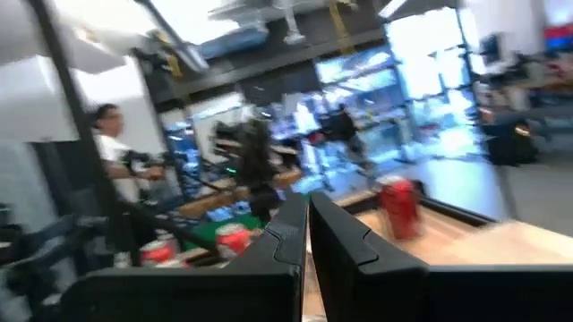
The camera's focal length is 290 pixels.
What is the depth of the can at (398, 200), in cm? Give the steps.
True span ≈ 12.1 cm
Edges: (395, 177), (404, 239)
Apparent span = √((404 − 395)² + (239 − 177)²) = 63 px
Depth = focal length × true span ÷ apparent span = 290 × 12.1 ÷ 63 = 55.7 cm
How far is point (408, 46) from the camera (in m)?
3.71
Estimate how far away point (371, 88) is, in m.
3.79
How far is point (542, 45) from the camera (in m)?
3.05
